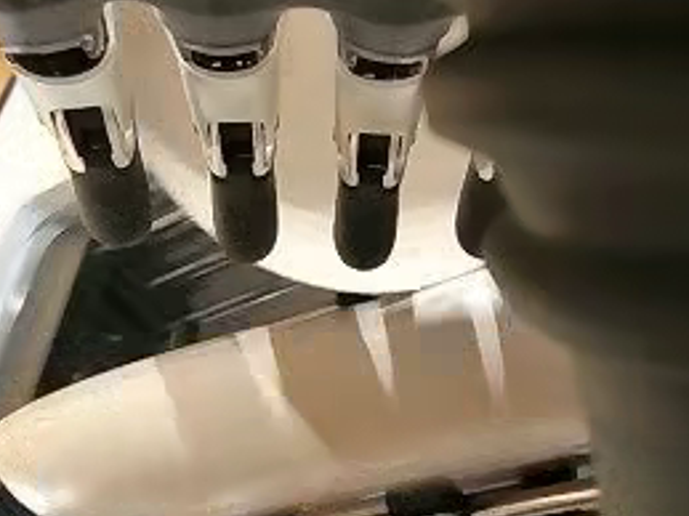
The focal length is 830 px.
**Is pixel (661, 469) out past 20 centimeters from the camera? (yes/no)**
No

**Distance of pixel (661, 469) relative to pixel (445, 70), in centimetres?**
I'd say 3.8 centimeters.

**Quick one: depth of pixel (400, 136), in centimetres?**
Roughly 16.6 centimeters.

